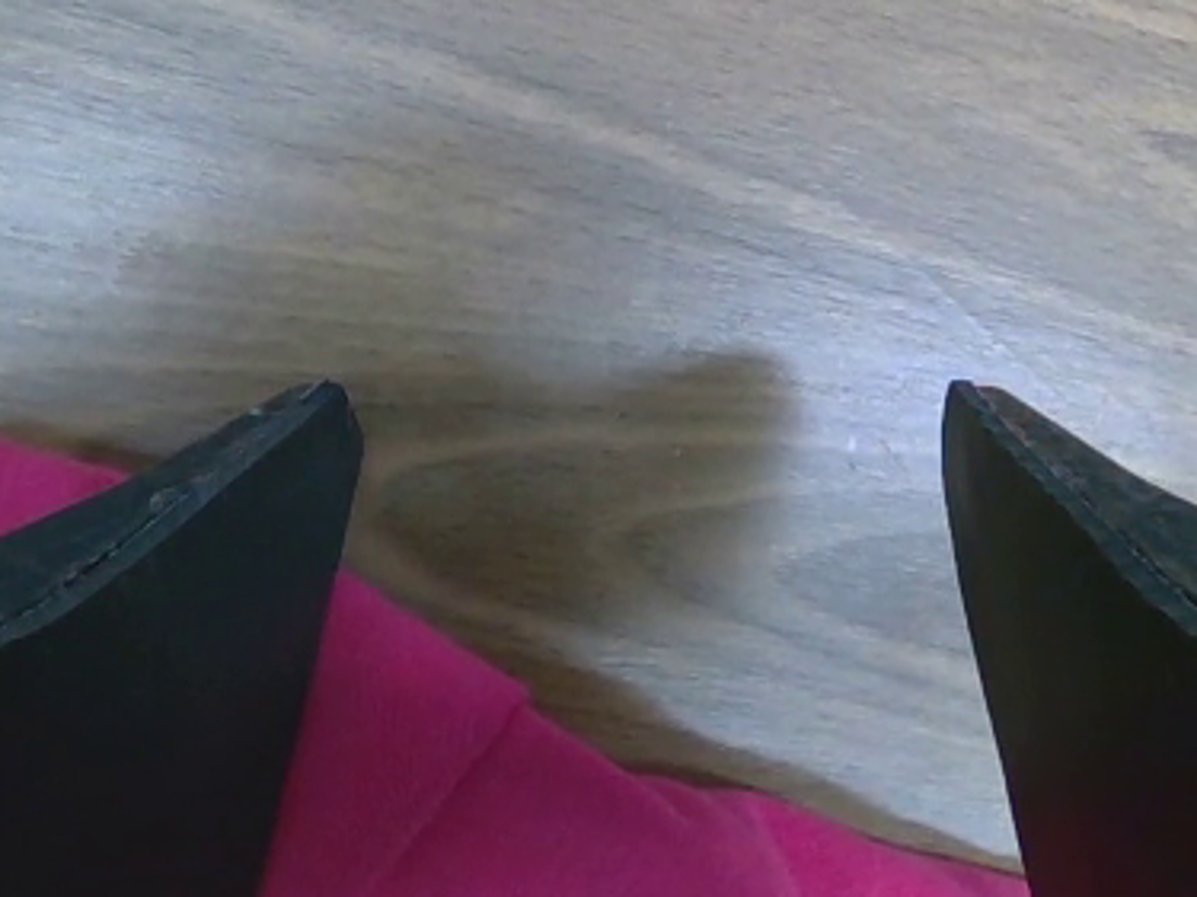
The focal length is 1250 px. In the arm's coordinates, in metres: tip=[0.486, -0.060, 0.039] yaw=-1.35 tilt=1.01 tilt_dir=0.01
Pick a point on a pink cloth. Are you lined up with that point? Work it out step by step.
Pink cloth: at (470, 869)
Going straight down, the gripper lands at: (608, 406)
Gap right in the picture ≈ -0.020 m
Gap up in the picture ≈ -0.053 m
Picture right, in the arm's axes = (cos(yaw), sin(yaw)) = (cos(-1.35), sin(-1.35)) = (0.219, -0.976)
Picture up, in the arm's axes = (-sin(yaw), cos(yaw)) = (0.976, 0.219)
Move = gap right × picture right + gap up × picture up = -0.020 × (0.219, -0.976) + (-0.053) × (0.976, 0.219) = (-0.056, 0.008) m
Target = tip + move = (0.486, -0.060) + (-0.056, 0.008) = (0.430, -0.052) m
Length of the move = √((-0.056)² + 0.008²) = 0.057 m
Lined up (within 0.02 m)? 0.057 ≥ 0.02, so no
